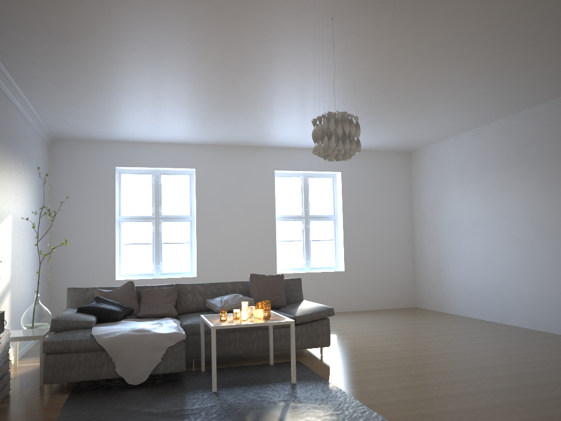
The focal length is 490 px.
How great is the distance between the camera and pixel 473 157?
23.6ft

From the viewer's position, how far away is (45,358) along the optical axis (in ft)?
12.3

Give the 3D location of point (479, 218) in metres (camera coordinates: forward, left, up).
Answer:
(7.07, -2.89, 0.00)

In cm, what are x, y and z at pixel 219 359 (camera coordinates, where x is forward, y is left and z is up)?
(486, 61, -141)

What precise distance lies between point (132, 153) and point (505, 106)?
5.29 meters

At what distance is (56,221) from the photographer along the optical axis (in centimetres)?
710

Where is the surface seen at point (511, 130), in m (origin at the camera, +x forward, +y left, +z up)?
(6.46, -3.07, 1.16)

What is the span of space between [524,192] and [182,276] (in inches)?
200

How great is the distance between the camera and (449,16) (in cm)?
363

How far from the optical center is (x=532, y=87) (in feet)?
17.5

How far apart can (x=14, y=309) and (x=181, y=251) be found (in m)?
3.00

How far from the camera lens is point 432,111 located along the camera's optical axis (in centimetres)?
618

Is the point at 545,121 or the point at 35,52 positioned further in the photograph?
the point at 545,121

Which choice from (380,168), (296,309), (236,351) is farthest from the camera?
(380,168)

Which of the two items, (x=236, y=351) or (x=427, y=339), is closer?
(x=236, y=351)

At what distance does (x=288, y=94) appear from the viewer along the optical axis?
5.36 metres

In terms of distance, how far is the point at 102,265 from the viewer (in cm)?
724

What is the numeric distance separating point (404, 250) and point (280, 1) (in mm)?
6135

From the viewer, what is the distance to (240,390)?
376cm

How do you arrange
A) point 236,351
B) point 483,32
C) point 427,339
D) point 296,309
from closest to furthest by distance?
point 483,32
point 236,351
point 296,309
point 427,339

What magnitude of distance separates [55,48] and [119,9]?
0.96 m

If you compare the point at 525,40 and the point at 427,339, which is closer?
the point at 525,40

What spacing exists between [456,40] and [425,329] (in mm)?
3744
